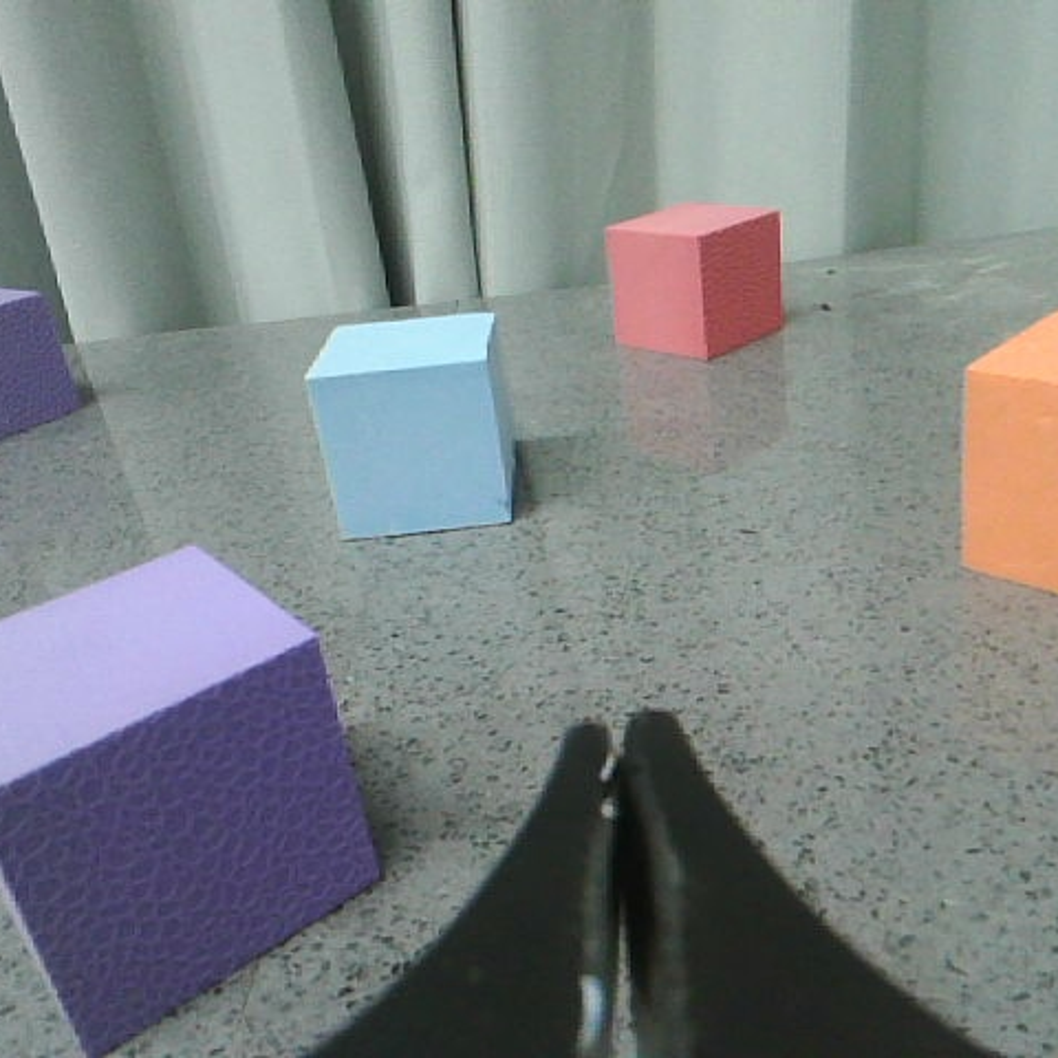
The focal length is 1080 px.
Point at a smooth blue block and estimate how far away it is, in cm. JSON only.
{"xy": [415, 422], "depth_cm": 36.3}
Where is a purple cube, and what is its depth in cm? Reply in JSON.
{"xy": [146, 776], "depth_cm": 18.9}
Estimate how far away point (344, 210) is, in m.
0.658
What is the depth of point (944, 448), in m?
0.398
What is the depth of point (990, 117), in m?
0.684
